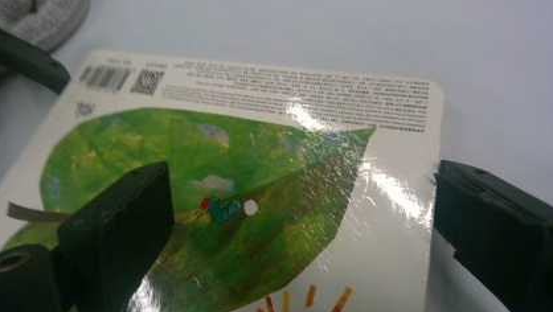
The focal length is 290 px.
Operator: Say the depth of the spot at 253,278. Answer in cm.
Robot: Estimated at 8.6 centimeters.
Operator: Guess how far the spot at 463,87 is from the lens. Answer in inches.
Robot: About 5.1 inches from the camera.
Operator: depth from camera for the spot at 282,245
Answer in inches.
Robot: The spot at 282,245 sits about 3.5 inches away.
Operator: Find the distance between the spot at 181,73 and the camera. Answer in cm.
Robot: Roughly 14.5 centimeters.
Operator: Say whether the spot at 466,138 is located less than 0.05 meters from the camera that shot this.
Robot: no
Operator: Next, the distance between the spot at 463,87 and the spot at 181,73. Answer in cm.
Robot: Looks like 13.4 centimeters.
